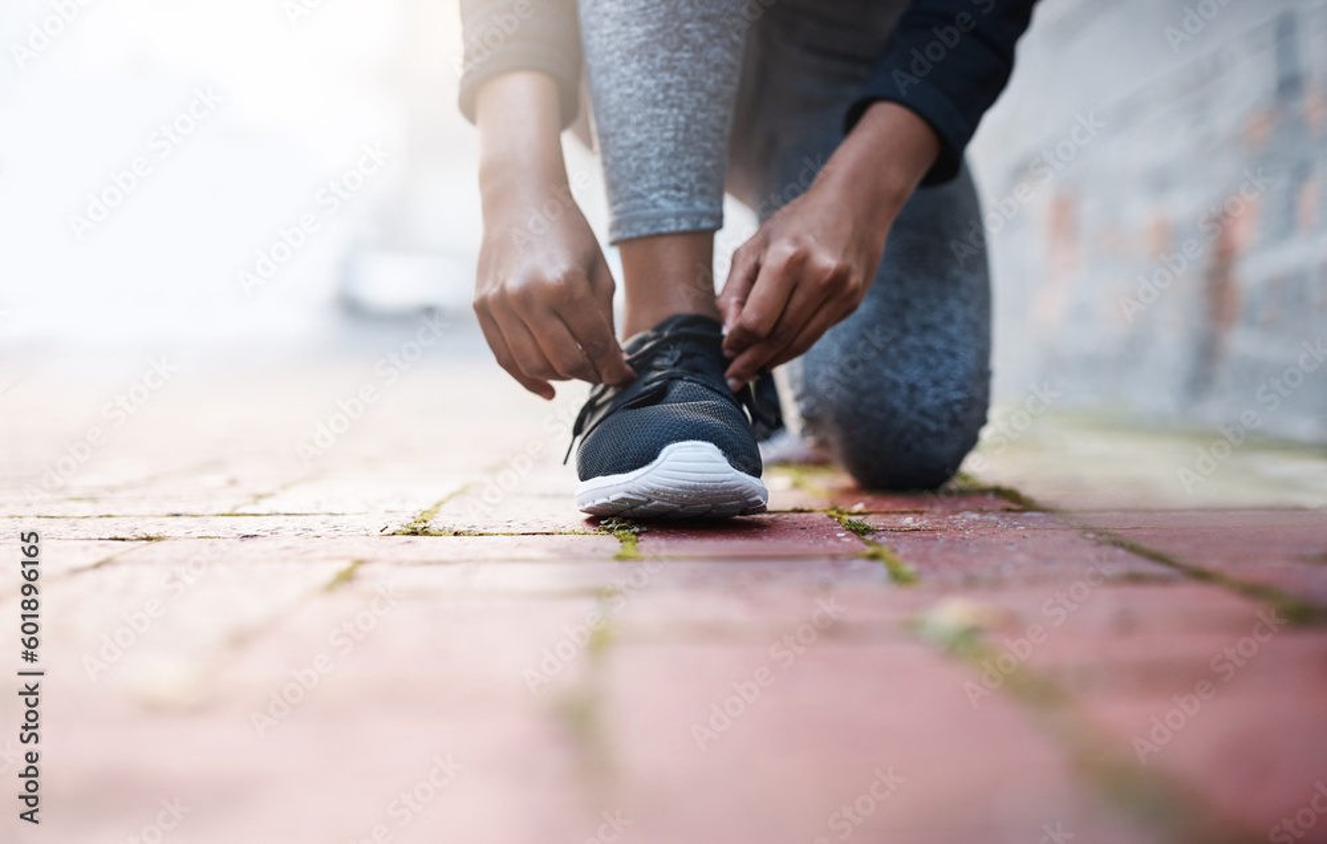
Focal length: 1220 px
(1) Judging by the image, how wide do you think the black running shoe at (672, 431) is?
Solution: About 4.0 inches, judging by the image.
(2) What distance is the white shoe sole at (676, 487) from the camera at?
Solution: Approximately 25.4 inches.
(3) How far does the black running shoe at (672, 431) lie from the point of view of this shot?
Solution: 25.8 inches or so.
